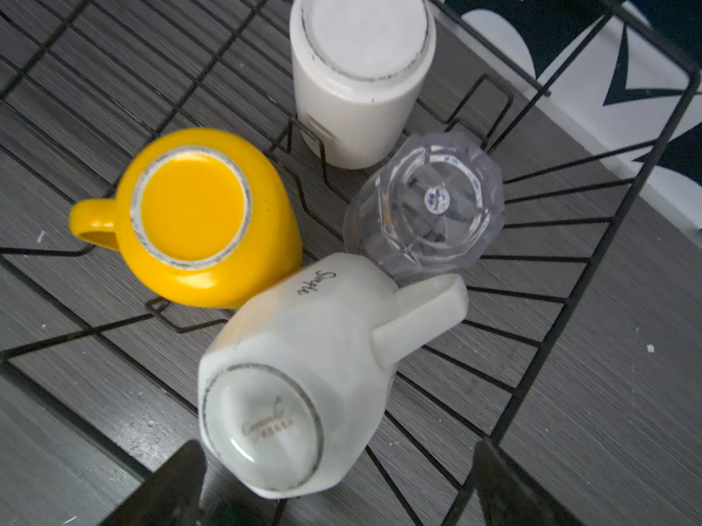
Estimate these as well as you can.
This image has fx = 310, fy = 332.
Measure the sideways offset of the white mug at (298, 366) from the jaws. In cm, please.
1.6 to the left
Measure the sideways offset of the glossy yellow mug at (196, 221) from the jaws. In cm, please.
6.3 to the left
What forward advance puts the fingertips level with the glossy yellow mug at (196, 221) (cm)? Just the number.
6.3
From where this photo was taken, how far away is the white mug at (298, 366) (cm)? Just the number.
9.9
